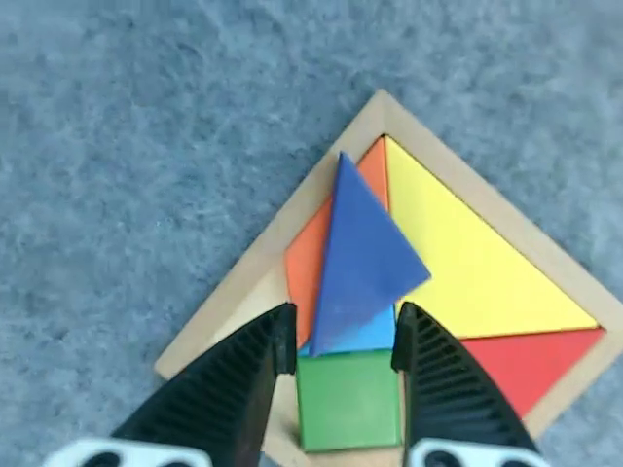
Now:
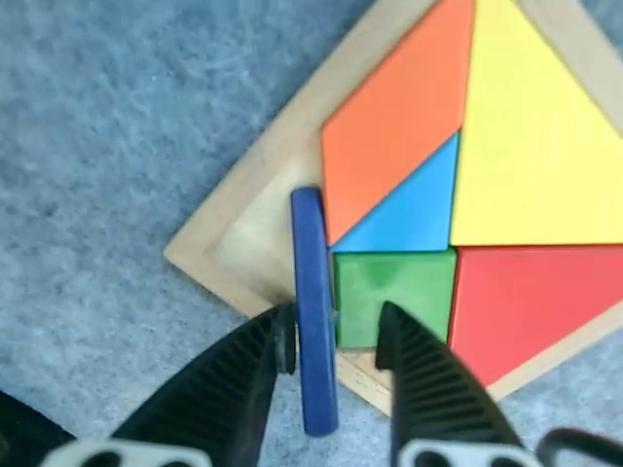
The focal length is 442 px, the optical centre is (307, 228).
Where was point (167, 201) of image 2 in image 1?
[162, 321]
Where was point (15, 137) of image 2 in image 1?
[44, 274]
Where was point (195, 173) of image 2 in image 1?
[186, 295]
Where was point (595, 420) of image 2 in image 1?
out of view
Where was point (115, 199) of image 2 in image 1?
[118, 322]
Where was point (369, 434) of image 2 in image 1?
out of view
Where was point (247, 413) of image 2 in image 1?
on the gripper
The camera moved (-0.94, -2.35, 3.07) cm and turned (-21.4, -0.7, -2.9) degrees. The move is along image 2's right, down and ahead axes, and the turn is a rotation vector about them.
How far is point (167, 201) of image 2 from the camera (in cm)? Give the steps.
In image 1: (162, 321)
Lens distortion: small
Without the rotation = (162, 321) rotated by (21.4, 0.7, 2.9) degrees = (168, 147)
Parallax in y = 147 - 201 = -54 px
Pixels from centre = 147 - 228 = -81 px
Depth = (focal length * move down - pixels from centre * move ahead) / parallax = (442 * (-2.35) - (-81) * 3.07) / (-54) = (-1038.7 - (-248.67)) / (-54) = -790.03 / (-54) = 14.6 cm
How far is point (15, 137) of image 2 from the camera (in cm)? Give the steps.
In image 1: (44, 274)
Lens distortion: small
Without the rotation = (44, 274) rotated by (21.4, 0.7, 2.9) degrees = (44, 92)
Parallax in y = 92 - 137 = -45 px
Pixels from centre = 92 - 228 = -136 px
Depth = (focal length * move down - pixels from centre * move ahead) / parallax = (442 * (-2.35) - (-136) * 3.07) / (-45) = (-1038.7 - (-417.52)) / (-45) = -621.18 / (-45) = 13.8 cm
